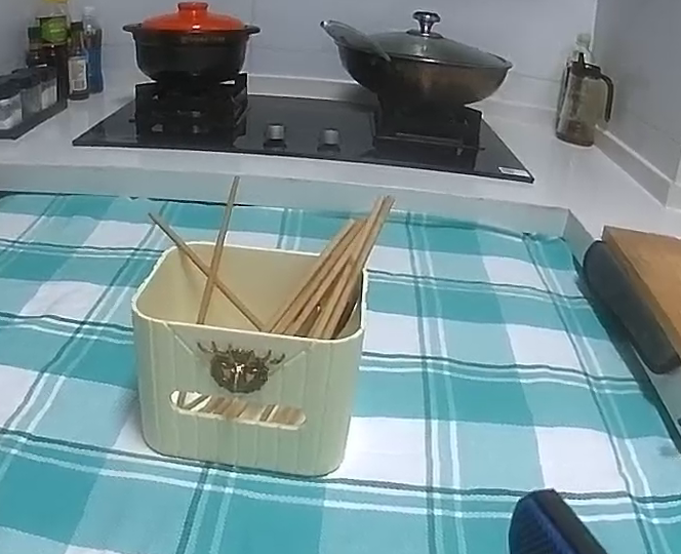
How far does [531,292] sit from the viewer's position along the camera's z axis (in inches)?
29.85

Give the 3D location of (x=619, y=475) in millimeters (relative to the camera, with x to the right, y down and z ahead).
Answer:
(244, 164, 484)

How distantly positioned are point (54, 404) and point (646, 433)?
0.54 metres

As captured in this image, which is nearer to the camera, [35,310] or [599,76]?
[35,310]

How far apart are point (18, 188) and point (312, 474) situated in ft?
2.30

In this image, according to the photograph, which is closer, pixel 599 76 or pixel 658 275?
pixel 658 275

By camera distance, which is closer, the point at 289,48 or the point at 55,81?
the point at 55,81

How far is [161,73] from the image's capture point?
106.0cm

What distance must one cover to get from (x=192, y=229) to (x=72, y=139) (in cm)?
34.4

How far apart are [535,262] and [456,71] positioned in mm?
348

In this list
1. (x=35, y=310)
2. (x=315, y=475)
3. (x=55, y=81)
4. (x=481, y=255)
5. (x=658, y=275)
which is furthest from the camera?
(x=55, y=81)

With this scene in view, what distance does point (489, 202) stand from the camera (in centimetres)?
88.6

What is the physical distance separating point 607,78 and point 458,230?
0.61 meters

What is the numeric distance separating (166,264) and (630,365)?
0.49 metres

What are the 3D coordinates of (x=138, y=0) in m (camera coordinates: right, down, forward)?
(-0.438, -0.636, 1.285)

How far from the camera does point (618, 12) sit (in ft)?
3.80

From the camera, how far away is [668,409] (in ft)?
1.78

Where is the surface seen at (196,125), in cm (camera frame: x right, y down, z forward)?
(-24.5, -26.5, 105.5)

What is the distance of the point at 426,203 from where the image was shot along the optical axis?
0.89 metres

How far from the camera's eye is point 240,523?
410 millimetres

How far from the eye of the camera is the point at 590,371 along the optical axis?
0.62m

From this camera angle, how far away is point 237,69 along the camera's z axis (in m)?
1.12

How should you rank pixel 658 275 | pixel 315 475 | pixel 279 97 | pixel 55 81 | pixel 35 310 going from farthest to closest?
1. pixel 279 97
2. pixel 55 81
3. pixel 658 275
4. pixel 35 310
5. pixel 315 475
